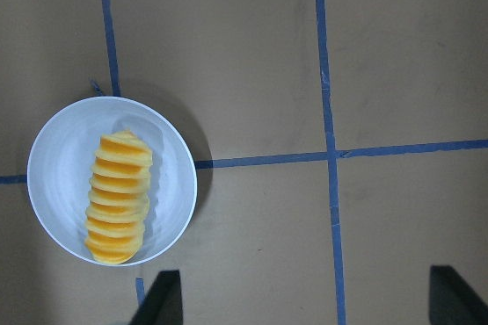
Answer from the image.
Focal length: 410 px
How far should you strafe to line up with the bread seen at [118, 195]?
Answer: 18.3 centimetres to the left
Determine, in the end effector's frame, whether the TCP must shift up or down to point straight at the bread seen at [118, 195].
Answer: down
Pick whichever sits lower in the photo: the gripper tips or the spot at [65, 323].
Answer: the spot at [65, 323]
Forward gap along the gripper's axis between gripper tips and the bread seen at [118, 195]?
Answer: around 28.6 centimetres
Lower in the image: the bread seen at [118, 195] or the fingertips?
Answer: the fingertips
